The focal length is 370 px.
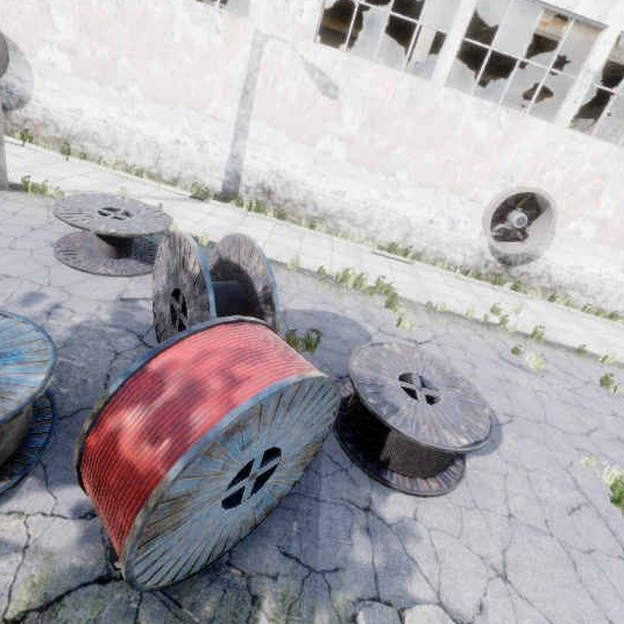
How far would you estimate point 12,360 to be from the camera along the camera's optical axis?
369cm

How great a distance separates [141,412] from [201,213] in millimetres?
9752

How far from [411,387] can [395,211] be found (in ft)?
29.3

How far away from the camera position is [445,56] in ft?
34.5

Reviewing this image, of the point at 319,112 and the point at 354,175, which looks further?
the point at 354,175

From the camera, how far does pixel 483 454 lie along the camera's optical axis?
582 centimetres

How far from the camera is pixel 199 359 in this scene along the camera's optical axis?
110 inches

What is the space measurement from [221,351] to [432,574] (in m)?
3.34

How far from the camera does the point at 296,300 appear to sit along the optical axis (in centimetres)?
828

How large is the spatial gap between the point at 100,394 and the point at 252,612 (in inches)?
118

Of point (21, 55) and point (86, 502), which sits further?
point (21, 55)

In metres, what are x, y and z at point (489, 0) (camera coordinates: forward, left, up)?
(11.99, -5.99, 10.52)

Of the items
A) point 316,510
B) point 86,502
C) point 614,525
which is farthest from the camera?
point 614,525

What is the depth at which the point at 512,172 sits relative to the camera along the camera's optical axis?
39.1 ft

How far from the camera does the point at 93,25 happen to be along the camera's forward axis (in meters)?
10.7

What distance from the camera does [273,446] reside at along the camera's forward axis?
3.13 metres

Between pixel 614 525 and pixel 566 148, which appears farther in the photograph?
pixel 566 148

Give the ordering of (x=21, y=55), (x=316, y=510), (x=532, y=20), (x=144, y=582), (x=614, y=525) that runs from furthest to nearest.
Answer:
(x=532, y=20) → (x=21, y=55) → (x=614, y=525) → (x=316, y=510) → (x=144, y=582)

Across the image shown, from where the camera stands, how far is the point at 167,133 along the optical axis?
39.4 feet

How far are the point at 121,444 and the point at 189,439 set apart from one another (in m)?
0.54

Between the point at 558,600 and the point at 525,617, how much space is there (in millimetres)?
563

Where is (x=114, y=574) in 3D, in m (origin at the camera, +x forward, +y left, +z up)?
(3.27, 1.66, -2.20)

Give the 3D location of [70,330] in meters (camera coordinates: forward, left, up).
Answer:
(5.53, 3.56, -0.25)
